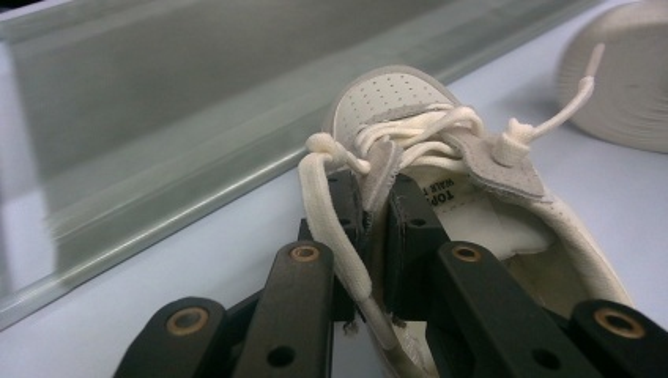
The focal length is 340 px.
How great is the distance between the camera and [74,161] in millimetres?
201

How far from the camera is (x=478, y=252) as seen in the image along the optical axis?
0.072 metres

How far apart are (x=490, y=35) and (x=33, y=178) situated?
0.320m

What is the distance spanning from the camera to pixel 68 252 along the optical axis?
0.167m

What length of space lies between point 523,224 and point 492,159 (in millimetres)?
18

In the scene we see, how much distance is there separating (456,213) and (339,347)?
0.083 meters

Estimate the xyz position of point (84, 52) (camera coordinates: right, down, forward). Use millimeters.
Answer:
(-195, -106, 264)

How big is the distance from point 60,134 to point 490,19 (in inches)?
12.62

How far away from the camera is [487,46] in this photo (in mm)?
252

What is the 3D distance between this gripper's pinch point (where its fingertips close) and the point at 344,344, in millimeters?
64

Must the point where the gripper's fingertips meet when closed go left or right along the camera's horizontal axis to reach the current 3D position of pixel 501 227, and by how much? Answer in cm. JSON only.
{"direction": "right", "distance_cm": 3.3}

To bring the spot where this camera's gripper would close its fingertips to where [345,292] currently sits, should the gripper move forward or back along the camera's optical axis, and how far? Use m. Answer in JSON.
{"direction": "back", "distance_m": 0.034}

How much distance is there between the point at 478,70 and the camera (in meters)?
0.243

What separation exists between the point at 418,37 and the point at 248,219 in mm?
191

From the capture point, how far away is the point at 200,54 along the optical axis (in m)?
0.258

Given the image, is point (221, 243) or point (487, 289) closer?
point (487, 289)

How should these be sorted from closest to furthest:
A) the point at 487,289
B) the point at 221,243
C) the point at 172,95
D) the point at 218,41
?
the point at 487,289, the point at 221,243, the point at 172,95, the point at 218,41

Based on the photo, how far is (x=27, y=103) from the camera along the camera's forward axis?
0.232 metres

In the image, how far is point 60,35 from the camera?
27.8cm

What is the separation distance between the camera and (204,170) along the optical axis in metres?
0.194

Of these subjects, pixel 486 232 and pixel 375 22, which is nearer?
pixel 486 232

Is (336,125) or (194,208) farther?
(194,208)

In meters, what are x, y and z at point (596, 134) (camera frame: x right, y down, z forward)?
(0.154, -0.032, 0.200)

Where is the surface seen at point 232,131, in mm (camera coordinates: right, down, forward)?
(-63, -36, 211)

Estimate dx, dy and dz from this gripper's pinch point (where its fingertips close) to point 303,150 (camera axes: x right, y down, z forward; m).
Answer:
(-0.028, -0.030, 0.087)

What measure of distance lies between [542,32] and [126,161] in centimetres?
31.0

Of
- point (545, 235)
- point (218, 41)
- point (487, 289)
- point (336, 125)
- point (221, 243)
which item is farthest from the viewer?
point (218, 41)
